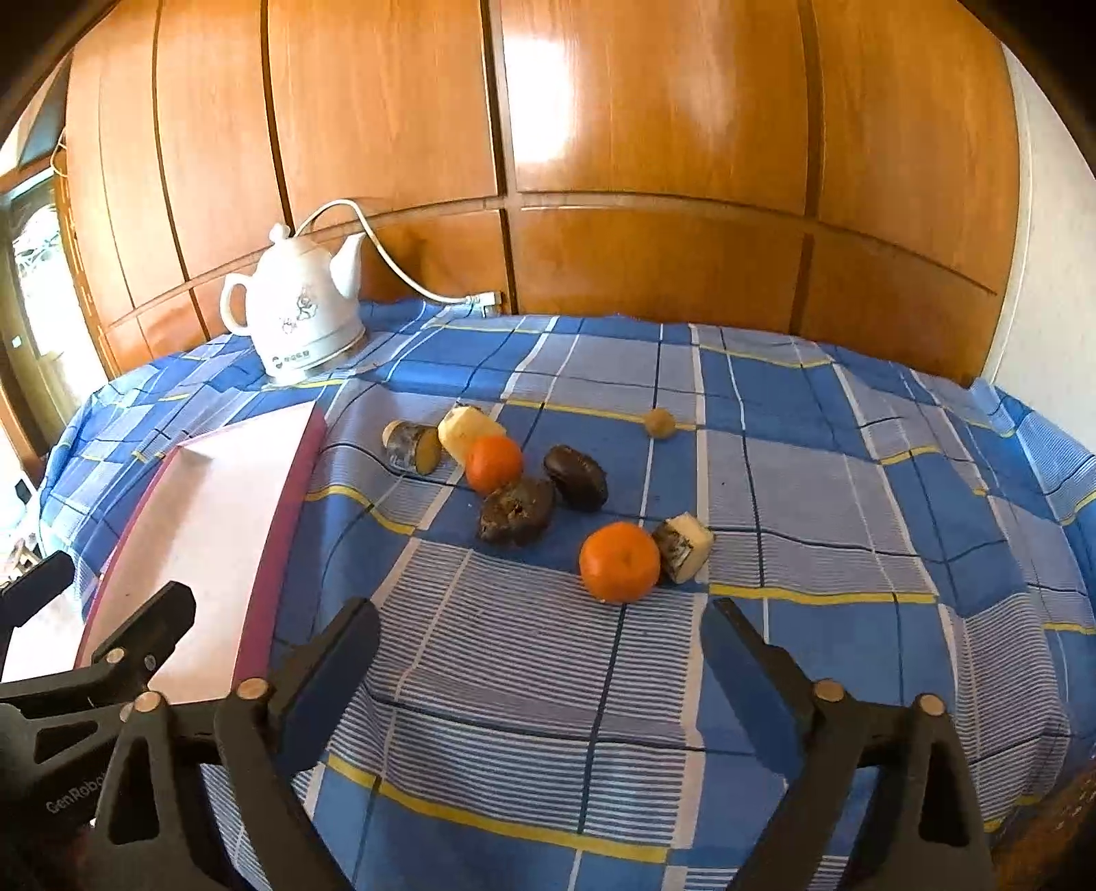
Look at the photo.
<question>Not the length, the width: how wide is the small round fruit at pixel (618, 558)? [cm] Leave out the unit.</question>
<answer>4.0</answer>
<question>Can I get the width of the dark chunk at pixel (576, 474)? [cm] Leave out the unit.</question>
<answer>2.8</answer>
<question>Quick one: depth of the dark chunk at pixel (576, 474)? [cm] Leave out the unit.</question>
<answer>24.8</answer>
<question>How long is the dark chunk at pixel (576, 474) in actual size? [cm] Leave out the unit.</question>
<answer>4.6</answer>
